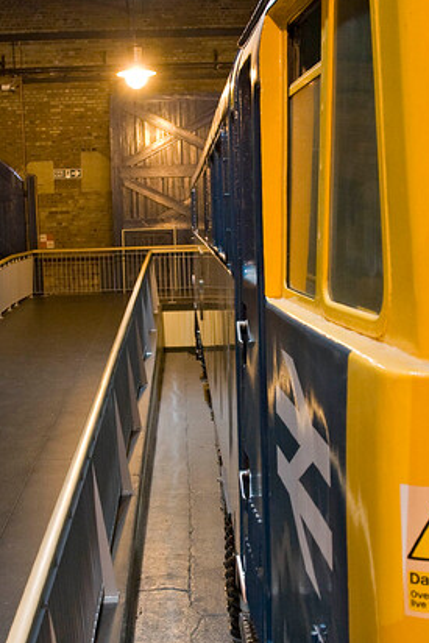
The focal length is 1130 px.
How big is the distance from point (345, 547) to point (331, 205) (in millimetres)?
895

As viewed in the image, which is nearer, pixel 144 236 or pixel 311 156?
pixel 311 156

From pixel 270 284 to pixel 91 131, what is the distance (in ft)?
69.8

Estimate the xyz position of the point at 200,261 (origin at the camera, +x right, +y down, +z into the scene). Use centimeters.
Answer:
(-15, -63, 1215)

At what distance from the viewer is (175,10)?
24.3m

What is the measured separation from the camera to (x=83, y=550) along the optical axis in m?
5.61

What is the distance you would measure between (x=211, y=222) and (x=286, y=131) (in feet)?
19.2

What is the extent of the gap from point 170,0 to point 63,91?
291 cm

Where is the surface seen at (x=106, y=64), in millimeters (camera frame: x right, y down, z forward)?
(-2238, -5336, 24411)

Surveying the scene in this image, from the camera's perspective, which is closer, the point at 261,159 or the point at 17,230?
the point at 261,159

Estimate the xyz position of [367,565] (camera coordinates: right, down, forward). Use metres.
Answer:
(0.27, 0.43, 1.97)

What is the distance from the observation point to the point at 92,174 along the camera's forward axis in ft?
80.0

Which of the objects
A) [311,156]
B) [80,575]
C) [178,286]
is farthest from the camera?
[178,286]

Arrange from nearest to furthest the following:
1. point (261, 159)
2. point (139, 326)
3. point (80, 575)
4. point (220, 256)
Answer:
point (261, 159), point (80, 575), point (220, 256), point (139, 326)

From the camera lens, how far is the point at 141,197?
23.6 m

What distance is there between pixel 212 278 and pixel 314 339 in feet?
19.4

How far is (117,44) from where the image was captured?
24.4 meters

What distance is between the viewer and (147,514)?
9.95 meters

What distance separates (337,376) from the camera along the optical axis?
2.27 m

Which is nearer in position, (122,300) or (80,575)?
(80,575)

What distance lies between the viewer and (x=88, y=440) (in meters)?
5.80

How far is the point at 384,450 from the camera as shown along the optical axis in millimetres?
1875

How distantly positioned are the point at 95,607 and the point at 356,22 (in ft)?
14.1
